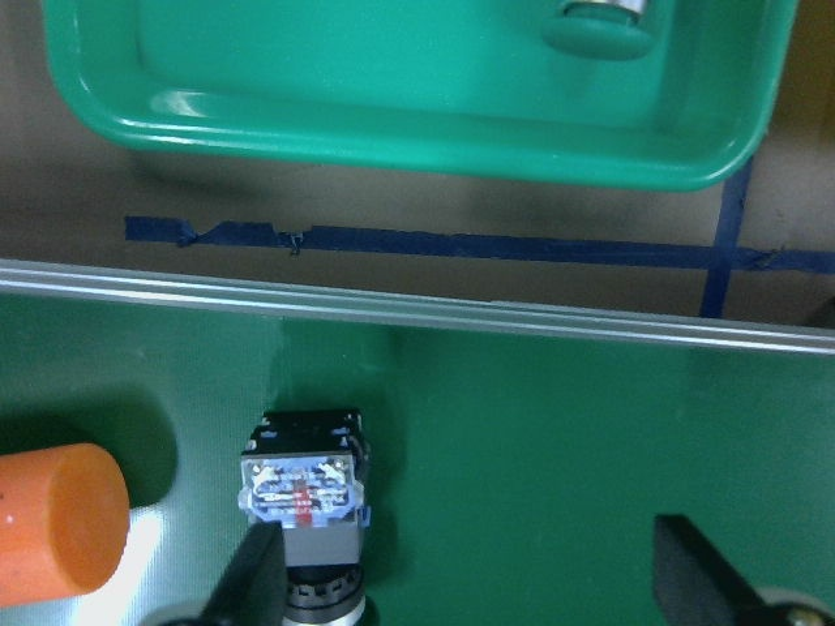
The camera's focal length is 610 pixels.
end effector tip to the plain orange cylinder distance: 12 centimeters.
